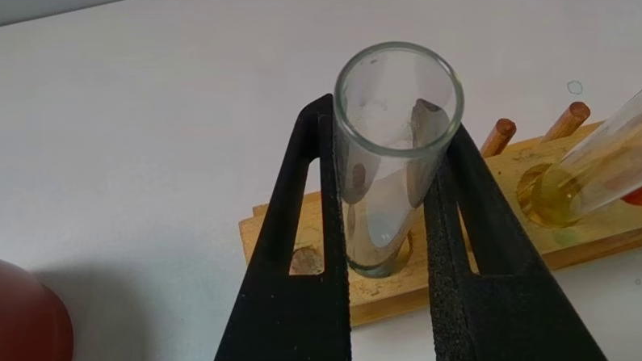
Going by depth from the camera, is pixel [392, 283] the nearer one relative to pixel [152, 107]? Yes or no? Answer: yes
Pixel [48, 209] is how far from the camera? Round it. Answer: 28 cm
how far apart pixel [203, 181] and pixel [392, 283]
Round it. Answer: 15 cm
What is the depth value of pixel [203, 181]? Round it. Answer: 28 cm
Work out how far pixel [203, 113] is from the camera's viewpoint. Round it. Answer: 29 cm
